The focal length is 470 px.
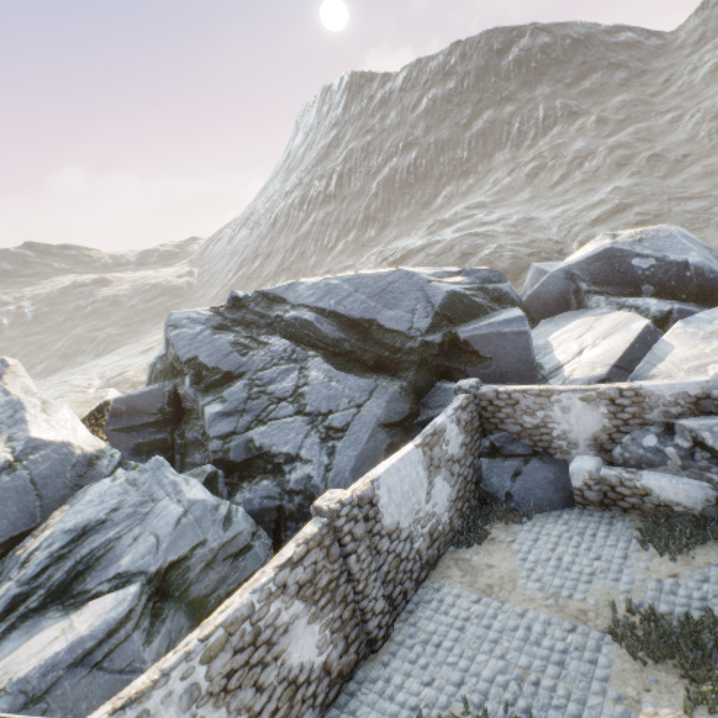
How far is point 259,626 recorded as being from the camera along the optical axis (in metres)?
7.98

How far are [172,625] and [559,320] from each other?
16.9 m

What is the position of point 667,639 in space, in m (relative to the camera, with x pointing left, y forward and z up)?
(-5.34, 7.99, -4.82)

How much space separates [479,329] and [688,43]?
90.6 m

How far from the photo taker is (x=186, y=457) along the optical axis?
18.7 meters

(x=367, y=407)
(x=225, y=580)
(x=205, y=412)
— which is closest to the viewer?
(x=225, y=580)

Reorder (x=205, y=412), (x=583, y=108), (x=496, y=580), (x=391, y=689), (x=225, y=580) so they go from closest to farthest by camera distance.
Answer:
(x=391, y=689), (x=496, y=580), (x=225, y=580), (x=205, y=412), (x=583, y=108)

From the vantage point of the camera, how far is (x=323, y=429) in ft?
46.2

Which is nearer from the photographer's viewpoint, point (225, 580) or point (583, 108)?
point (225, 580)

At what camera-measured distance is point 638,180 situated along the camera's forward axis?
4440 centimetres

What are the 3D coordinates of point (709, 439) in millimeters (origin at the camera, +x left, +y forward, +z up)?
(-7596, 9640, -1737)

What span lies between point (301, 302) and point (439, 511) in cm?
988

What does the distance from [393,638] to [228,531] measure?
182 inches

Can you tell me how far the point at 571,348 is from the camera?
1574cm

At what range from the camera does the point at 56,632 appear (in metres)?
10.0

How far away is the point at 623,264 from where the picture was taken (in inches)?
723

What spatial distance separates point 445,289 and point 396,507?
9360mm

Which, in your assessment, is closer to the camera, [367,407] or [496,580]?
[496,580]

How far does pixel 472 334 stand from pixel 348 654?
971 centimetres

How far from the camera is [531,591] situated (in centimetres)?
998

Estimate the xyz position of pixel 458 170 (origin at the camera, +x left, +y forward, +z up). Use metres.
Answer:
(-16.92, 75.38, 31.94)

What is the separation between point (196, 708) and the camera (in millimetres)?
7181

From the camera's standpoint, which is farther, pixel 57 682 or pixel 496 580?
pixel 496 580
